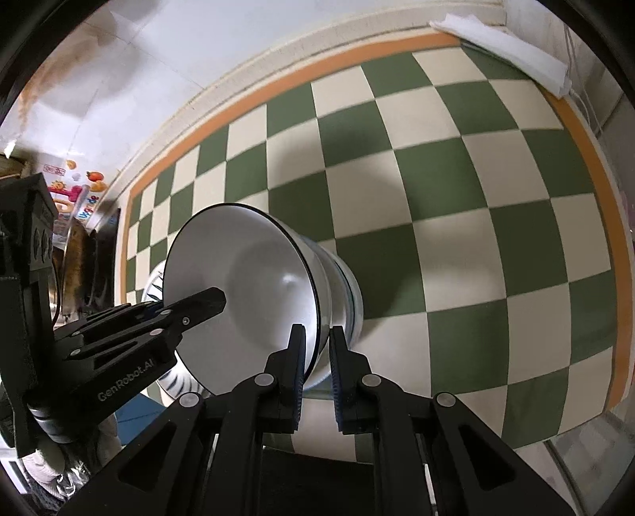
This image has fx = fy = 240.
[request] how far is it the spot at (x=501, y=287) to the spot at (x=331, y=130)
A: 23.5 cm B: 15.7 cm C: 35.3 cm
[reply] A
[request] Which would the camera see as farther away: the spot at (x=458, y=139) or the spot at (x=501, y=287)?
A: the spot at (x=501, y=287) B: the spot at (x=458, y=139)
[reply] B
[request] What's the depth to the spot at (x=282, y=297)?
A: 11.7 cm B: 18.0 cm
[reply] B
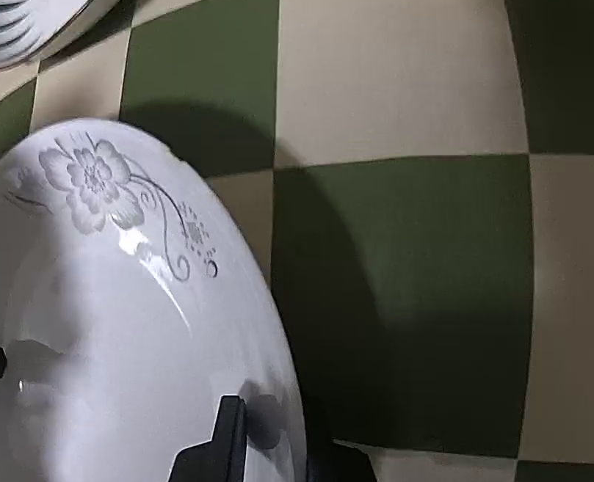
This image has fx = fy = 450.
[request] how far is it the spot at (x=438, y=80) to the spot at (x=473, y=125)
A: 9.7 cm B: 1.7 cm C: 5.5 cm D: 3.1 cm
[reply] B
[request] Which would the camera see as farther away: the spot at (x=280, y=463) or the spot at (x=473, y=125)?
A: the spot at (x=280, y=463) B: the spot at (x=473, y=125)
[reply] B
[request] What's the depth to the spot at (x=110, y=161)?
A: 21.3 cm B: 13.5 cm
[reply] B
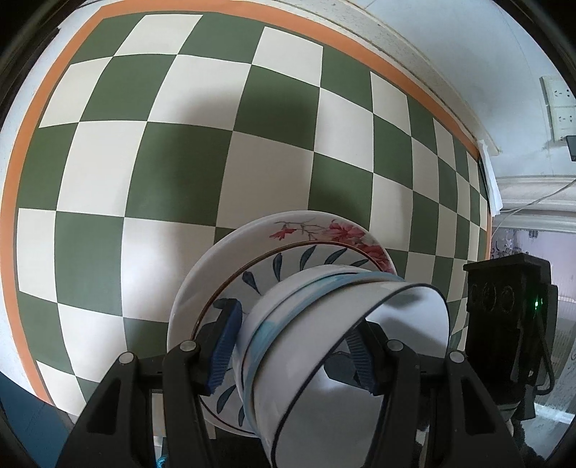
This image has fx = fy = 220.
[request] how far is it the spot at (x=455, y=163) to the spot at (x=369, y=332)
A: 40.0 cm B: 19.9 cm C: 80.5 cm
[reply] A
[request] Which would the camera see as farther away: the spot at (x=393, y=93) or the spot at (x=455, y=163)?
A: the spot at (x=393, y=93) B: the spot at (x=455, y=163)
[reply] B
[request] What's the depth to the spot at (x=369, y=332)?
A: 8.5 cm B: 13.4 cm C: 20.9 cm D: 32.6 cm
[reply] A
